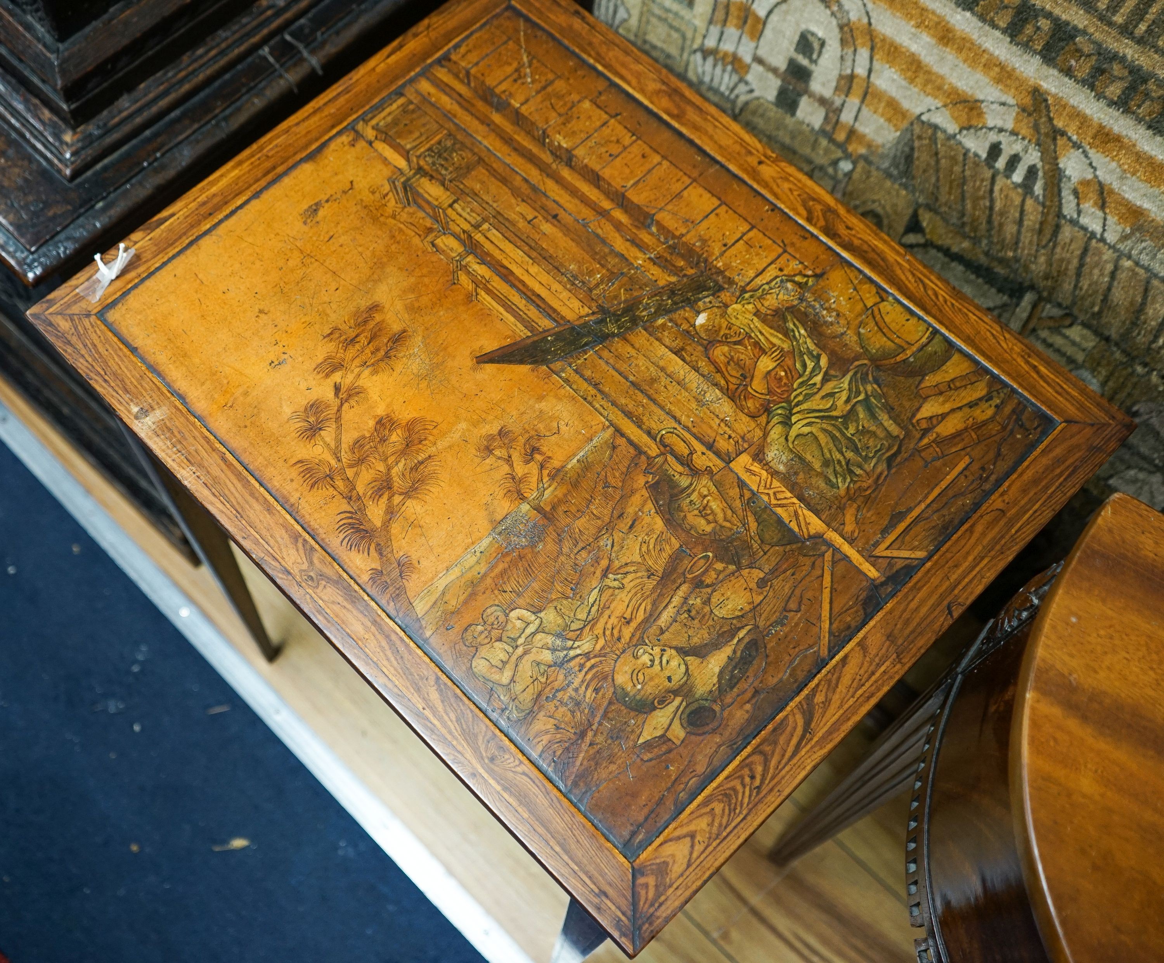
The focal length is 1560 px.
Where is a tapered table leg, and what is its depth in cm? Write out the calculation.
Position in the image: (207, 546)
Edge pixels: (126, 430), (277, 653)
Span in pixels = sqrt((277 - 126)**2 + (653 - 430)**2) = 269 px
Actual span ~ 28.0 cm
Depth = focal length * actual span / span in pixels = 1560 * 28.0 / 269 = 162.4 cm
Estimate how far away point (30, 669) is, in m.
1.855
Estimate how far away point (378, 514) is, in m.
1.333
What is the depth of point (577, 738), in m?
1.272
